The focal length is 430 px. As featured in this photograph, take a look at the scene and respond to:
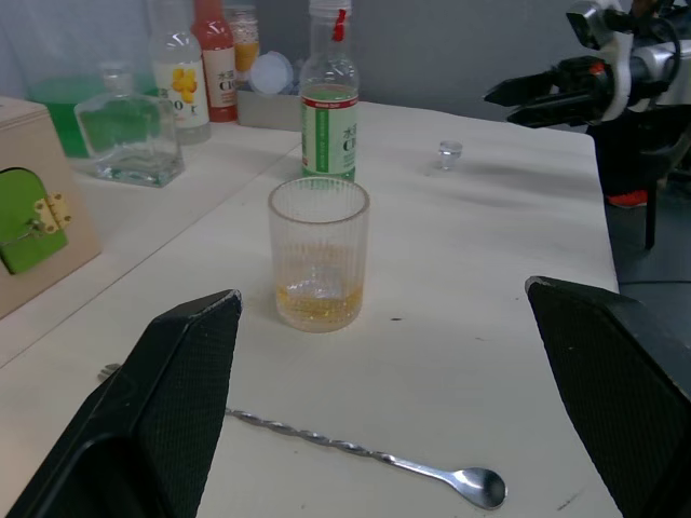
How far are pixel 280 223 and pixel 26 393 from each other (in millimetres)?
188

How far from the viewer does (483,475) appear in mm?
224

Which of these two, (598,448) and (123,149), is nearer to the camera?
(598,448)

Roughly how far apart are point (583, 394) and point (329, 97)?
0.399 metres

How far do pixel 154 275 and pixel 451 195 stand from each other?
0.323m

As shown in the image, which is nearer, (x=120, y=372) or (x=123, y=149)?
(x=120, y=372)

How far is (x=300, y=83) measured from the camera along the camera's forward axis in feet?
1.434

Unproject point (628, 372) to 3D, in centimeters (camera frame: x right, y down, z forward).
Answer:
(4.5, 1.8, 6.7)

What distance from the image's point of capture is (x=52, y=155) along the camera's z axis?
0.316m

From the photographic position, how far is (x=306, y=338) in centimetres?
30.5

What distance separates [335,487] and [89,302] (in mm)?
237

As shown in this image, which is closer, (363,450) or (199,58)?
(363,450)

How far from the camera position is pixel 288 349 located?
0.297m

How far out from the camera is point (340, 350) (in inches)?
11.73

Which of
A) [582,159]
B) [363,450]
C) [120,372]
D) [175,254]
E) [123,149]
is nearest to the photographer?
[120,372]

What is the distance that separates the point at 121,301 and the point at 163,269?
0.046 meters

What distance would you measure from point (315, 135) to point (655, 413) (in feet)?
1.393

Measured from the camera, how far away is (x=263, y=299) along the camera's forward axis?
0.337m

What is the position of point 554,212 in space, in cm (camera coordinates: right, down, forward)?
(22.8, -5.2, 46.2)

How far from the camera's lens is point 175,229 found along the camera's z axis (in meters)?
0.415

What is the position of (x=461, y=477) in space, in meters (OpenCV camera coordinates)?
(0.061, 0.115, 0.224)

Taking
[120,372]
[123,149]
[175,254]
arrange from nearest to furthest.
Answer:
[120,372] → [175,254] → [123,149]

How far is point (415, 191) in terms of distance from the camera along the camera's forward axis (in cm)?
49.2
